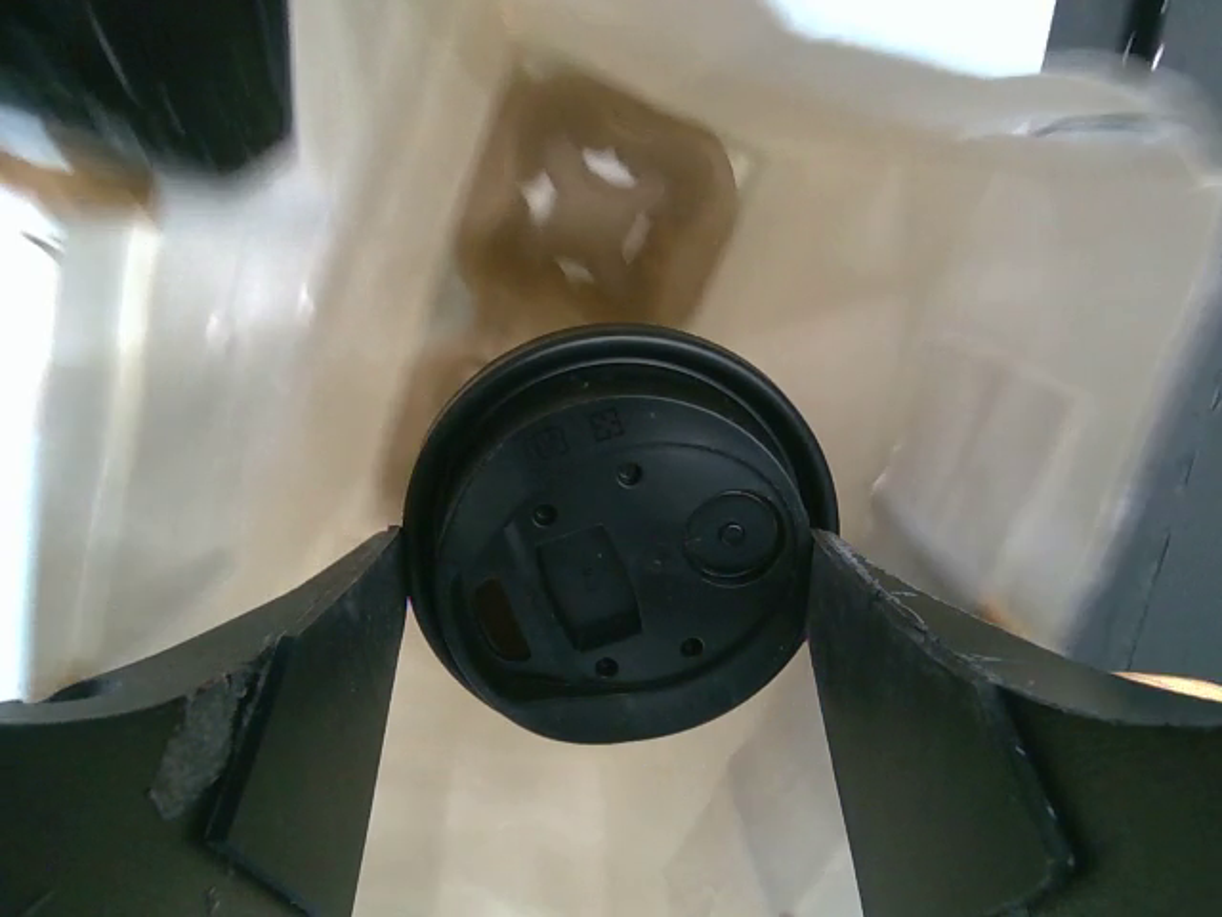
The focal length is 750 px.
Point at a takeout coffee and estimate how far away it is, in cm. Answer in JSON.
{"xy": [621, 526], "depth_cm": 13.9}
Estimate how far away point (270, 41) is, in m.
0.09
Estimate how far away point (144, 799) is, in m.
0.06
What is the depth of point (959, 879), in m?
0.08
